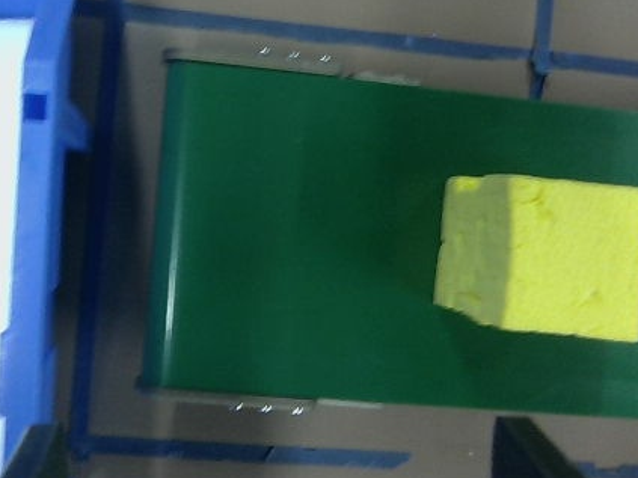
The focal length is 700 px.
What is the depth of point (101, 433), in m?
0.38
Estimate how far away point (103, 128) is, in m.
0.38
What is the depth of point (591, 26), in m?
0.40
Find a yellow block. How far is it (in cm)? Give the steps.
Location: (542, 254)
Edges: (536, 331), (551, 179)
Size in the image = sqrt((551 - 536)^2 + (331 - 179)^2) = 153 px
Real size: about 5.8 cm
Depth = focal length * real size / size in the image = 700 * 5.8 / 153 = 26.5 cm
